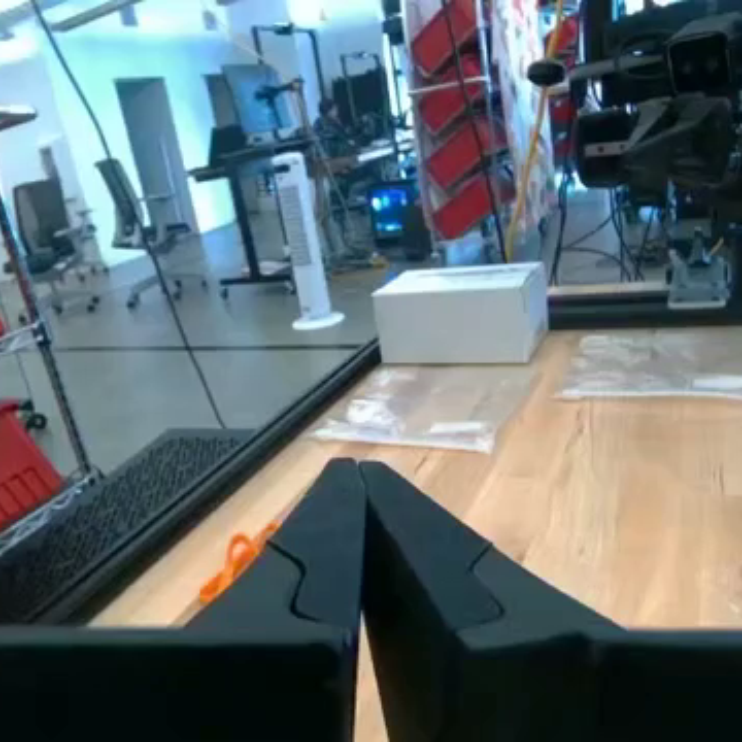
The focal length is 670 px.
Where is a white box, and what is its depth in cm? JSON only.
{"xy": [460, 316], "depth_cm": 66.5}
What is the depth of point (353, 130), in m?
4.43
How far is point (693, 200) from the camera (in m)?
0.63
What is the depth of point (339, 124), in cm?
441.5
